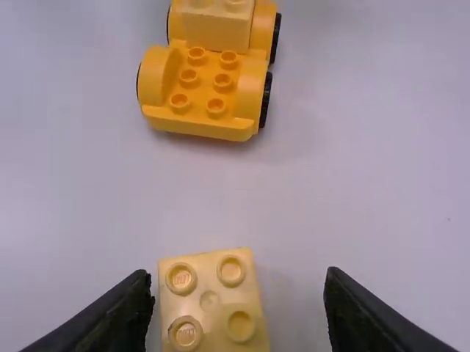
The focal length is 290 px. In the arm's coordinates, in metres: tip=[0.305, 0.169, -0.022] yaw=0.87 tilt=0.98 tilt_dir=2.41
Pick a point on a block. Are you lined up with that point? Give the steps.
Block: pixel (211, 311)
Spot straight below the gripper: (238, 284)
Error right in the image: about -0.009 m
Error up in the image: about -0.009 m
Image right, in the arm's axes = (cos(yaw), sin(yaw)) = (cos(0.87), sin(0.87)) = (0.645, 0.764)
Image up, in the arm's axes = (-sin(yaw), cos(yaw)) = (-0.764, 0.645)
Move = error right * image right + error up * image up = -0.009 * (0.645, 0.764) + (-0.009) * (-0.764, 0.645) = (0.001, -0.013) m
Goal = tip + move = (0.305, 0.169) + (0.001, -0.013) = (0.306, 0.156) m
Distance to move = sqrt(0.001^2 + (-0.013)^2) = 0.013 m
Lined up (within 0.02 m)? 0.013 < 0.02, so yes
